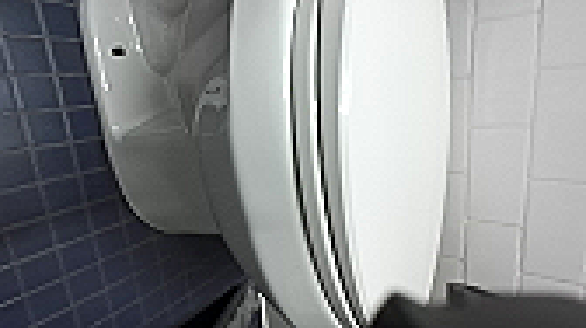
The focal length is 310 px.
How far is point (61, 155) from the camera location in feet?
1.562

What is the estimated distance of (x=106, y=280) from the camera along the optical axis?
53.6cm

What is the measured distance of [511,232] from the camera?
19.19 inches

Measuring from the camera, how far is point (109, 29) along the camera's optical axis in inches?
19.55

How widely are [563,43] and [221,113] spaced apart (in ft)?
1.524

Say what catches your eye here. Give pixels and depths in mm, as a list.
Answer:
- closed lid [392, 148]: 290 mm
- bowl [165, 176]: 477 mm

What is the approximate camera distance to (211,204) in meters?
0.327

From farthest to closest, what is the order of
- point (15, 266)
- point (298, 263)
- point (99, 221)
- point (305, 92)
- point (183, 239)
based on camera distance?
point (183, 239)
point (99, 221)
point (15, 266)
point (298, 263)
point (305, 92)

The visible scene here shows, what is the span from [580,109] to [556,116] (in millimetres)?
26

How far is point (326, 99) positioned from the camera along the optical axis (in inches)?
8.69

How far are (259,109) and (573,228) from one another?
0.493m

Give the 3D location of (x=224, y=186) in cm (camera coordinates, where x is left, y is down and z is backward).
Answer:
(5.7, 1.2, -27.8)

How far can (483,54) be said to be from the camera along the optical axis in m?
0.467

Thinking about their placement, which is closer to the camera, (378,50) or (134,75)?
(378,50)

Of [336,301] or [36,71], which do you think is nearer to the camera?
[336,301]

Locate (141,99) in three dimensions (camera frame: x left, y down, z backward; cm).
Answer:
(25.6, -12.8, -54.2)

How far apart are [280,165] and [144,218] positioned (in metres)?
0.428

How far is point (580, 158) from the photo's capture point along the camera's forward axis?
424mm
